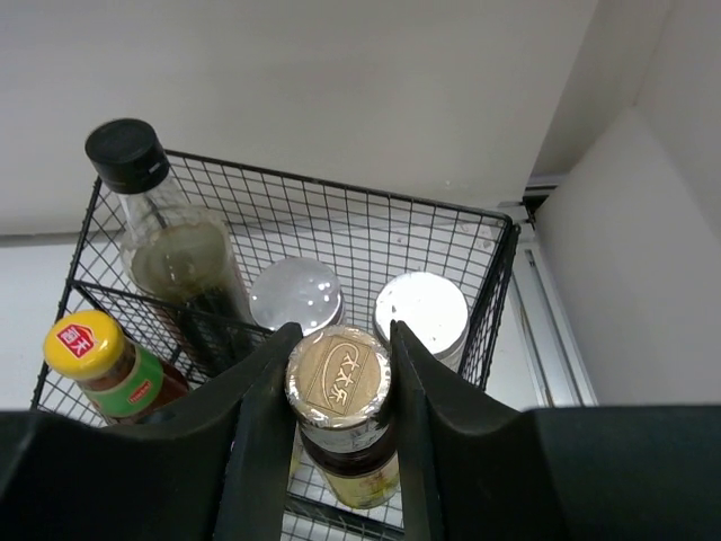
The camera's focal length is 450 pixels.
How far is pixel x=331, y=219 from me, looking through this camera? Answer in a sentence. The depth is 55.4 cm.
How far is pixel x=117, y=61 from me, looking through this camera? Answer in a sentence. The depth is 38.2 cm.
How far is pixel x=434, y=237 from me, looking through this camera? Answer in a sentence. The depth is 53.5 cm.
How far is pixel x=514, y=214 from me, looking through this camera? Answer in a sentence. The depth is 57.6 cm.
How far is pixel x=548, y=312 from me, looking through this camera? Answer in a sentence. The depth is 50.8 cm.
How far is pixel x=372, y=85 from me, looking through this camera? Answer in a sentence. The depth is 42.0 cm.
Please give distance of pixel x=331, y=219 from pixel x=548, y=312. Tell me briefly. Straight line: 27.8 cm.
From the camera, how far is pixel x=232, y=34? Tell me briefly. Close to 37.2 cm.
